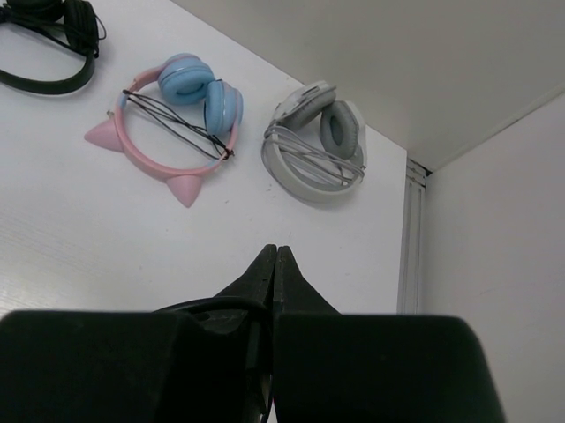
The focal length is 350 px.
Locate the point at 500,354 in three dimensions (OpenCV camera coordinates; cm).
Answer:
(32.3, 22.4, 52.5)

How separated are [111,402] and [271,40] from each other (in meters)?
0.74

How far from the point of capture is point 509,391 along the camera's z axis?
492 mm

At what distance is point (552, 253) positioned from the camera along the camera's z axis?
1.732 feet

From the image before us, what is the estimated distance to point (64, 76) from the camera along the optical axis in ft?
1.63

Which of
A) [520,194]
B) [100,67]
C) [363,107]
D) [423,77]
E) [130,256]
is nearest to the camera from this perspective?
[130,256]

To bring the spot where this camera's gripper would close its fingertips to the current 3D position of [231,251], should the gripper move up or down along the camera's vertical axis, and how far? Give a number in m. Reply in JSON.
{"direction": "down", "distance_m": 0.044}

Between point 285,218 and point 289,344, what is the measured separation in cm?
55.0

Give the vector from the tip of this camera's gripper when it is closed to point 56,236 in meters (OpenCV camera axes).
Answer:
(-0.274, 0.014, 0.262)

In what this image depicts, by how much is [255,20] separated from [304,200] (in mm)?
359

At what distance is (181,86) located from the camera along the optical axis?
20.53 inches

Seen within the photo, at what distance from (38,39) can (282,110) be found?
377 millimetres

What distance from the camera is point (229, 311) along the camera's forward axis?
3.07 inches

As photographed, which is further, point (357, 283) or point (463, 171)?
point (463, 171)

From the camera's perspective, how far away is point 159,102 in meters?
0.55

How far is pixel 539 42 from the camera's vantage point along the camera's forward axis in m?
0.58

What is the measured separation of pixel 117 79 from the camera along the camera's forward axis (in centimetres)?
53.8

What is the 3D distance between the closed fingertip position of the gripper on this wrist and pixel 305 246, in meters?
0.43

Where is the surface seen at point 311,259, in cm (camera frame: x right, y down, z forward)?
(3.4, 8.3, 57.1)

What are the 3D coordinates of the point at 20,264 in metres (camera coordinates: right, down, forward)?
(-0.301, 0.062, 0.383)

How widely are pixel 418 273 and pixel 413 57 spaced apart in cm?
42.2

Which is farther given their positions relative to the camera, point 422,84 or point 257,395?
point 422,84

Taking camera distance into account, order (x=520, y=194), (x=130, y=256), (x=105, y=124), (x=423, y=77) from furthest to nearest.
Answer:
(x=423, y=77)
(x=520, y=194)
(x=105, y=124)
(x=130, y=256)

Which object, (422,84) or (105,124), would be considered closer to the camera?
(105,124)

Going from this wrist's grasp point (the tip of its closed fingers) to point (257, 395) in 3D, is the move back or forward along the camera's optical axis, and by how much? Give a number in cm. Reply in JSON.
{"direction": "back", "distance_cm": 7.7}

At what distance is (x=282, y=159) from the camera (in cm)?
56.7

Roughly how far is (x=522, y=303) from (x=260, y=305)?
59.4 cm
